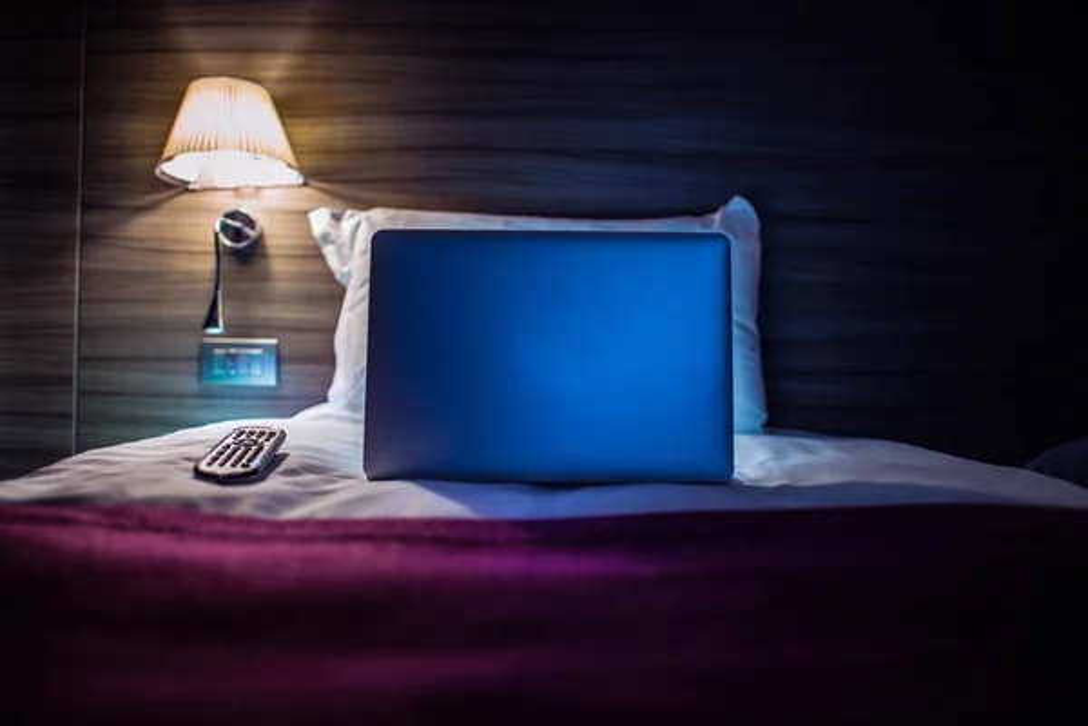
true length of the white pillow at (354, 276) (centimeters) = 63.5
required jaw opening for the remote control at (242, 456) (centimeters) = 5.1
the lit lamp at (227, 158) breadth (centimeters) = 20.5
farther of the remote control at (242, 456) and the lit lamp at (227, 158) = lit lamp
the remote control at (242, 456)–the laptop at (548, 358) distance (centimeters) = 31.6
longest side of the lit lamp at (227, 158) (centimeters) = 38.0
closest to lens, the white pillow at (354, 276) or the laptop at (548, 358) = laptop
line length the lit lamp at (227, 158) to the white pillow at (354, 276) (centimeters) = 31.9
